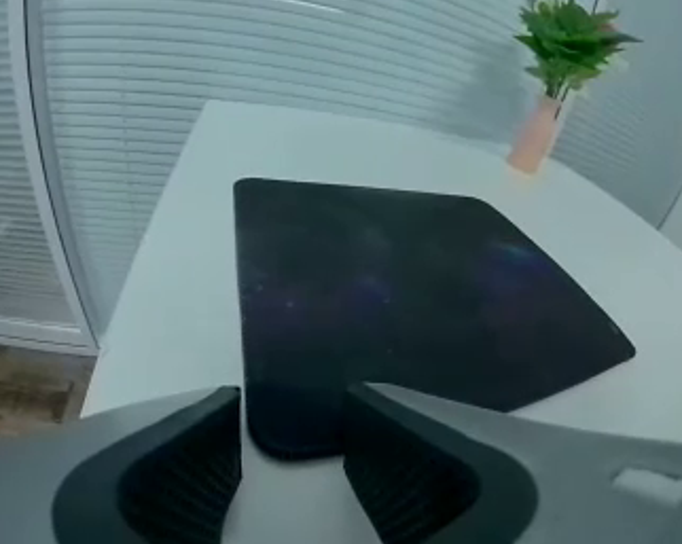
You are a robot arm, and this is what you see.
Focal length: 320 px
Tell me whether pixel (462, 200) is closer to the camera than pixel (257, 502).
no

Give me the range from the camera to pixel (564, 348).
Looks like 20 cm.

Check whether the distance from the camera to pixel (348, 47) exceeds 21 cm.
yes

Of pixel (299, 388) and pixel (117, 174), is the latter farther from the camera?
yes

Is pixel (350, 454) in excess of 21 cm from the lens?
no

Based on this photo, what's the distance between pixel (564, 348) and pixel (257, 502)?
Straight line: 21 cm.

